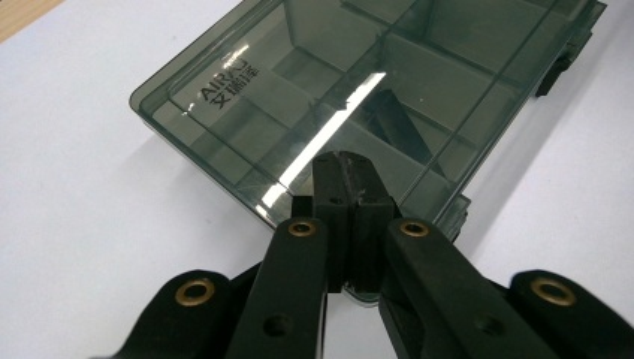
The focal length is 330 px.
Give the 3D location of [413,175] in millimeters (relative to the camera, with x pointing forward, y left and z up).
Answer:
(115, -34, 1)

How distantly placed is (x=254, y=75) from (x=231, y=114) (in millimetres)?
23

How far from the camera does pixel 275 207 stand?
119mm

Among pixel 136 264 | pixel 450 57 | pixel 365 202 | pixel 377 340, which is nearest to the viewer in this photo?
pixel 365 202

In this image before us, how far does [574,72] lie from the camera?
17.9 cm

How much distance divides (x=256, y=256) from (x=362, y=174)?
3.22 inches

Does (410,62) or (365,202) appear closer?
(365,202)

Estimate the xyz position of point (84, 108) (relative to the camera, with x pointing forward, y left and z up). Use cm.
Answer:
(20.4, 14.7, 4.5)

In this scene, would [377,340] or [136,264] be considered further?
[136,264]

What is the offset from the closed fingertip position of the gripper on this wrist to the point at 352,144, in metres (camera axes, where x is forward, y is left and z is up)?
(0.000, -0.002, 0.014)

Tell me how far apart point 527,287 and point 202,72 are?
0.15 meters

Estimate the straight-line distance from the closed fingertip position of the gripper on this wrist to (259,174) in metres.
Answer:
0.04

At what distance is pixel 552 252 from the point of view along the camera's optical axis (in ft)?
0.46

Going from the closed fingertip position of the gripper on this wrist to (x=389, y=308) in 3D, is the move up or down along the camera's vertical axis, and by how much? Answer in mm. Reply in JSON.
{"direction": "down", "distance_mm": 30}

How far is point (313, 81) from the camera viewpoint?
19.1 centimetres

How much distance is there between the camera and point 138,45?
22.3cm

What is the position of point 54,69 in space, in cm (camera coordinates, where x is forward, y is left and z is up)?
(22.1, 18.0, 7.6)

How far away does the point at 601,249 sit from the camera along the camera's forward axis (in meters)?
0.14

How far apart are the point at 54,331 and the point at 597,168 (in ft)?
0.87

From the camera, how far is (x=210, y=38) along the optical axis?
0.16 m

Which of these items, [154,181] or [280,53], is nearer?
[154,181]

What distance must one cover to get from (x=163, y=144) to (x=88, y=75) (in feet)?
0.28

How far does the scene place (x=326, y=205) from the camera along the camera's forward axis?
82 mm

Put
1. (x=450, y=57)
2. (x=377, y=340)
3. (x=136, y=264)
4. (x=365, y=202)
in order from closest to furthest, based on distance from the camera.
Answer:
(x=365, y=202), (x=377, y=340), (x=136, y=264), (x=450, y=57)

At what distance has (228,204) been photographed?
0.17 metres

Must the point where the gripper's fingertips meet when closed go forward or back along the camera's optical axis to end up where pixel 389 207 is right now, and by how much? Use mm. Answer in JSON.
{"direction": "back", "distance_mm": 30}

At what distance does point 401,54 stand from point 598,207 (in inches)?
4.49
